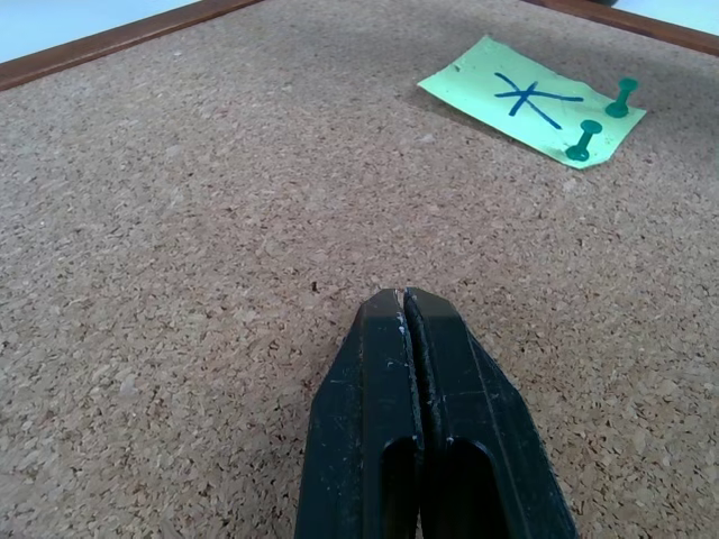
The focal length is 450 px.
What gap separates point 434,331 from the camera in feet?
0.256

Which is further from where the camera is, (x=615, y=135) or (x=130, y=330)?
(x=615, y=135)

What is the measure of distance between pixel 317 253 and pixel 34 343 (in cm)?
7.1

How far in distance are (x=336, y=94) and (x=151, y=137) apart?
7.1 cm

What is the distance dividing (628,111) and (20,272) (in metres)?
0.214

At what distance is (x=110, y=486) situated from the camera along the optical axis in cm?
8.5

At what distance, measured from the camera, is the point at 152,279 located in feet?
0.376

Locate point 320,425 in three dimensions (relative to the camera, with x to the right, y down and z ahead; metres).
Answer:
(-0.005, 0.023, 0.067)

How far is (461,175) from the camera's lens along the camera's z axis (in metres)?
0.145

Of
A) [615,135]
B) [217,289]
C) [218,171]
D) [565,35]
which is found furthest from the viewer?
[565,35]

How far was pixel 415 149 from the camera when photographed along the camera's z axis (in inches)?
6.02

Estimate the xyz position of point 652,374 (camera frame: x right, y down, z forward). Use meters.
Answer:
(0.070, 0.024, 0.103)

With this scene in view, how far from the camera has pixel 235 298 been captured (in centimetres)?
11.2

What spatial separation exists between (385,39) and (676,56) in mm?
141

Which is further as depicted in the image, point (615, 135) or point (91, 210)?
point (615, 135)

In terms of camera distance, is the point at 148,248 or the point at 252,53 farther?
the point at 252,53

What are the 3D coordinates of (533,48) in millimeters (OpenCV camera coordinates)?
(85, -108, 210)

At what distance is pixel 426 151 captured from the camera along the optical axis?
0.501 ft

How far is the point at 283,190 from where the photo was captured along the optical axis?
0.137 meters

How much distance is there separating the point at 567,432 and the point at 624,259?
58mm

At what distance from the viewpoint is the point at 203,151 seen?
0.148 meters

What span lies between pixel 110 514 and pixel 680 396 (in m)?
0.123

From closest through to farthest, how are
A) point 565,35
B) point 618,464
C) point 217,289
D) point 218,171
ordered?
point 618,464
point 217,289
point 218,171
point 565,35
